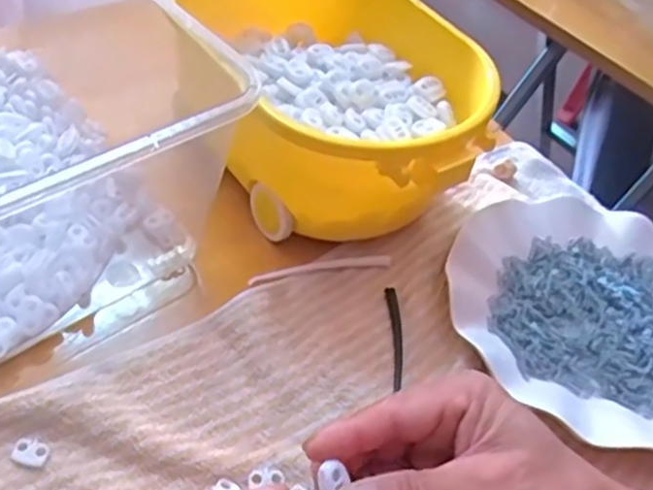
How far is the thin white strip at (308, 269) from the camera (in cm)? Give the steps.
Edges: (250, 279), (391, 259)
Physical size ≈ 9.2 cm
Size in pixels = √((391 - 250)² + (279 - 259)²) = 142 px
Focal length ≈ 720 px
Depth = focal length · physical size / size in pixels = 720 · 9.2 / 142 = 46.6 cm
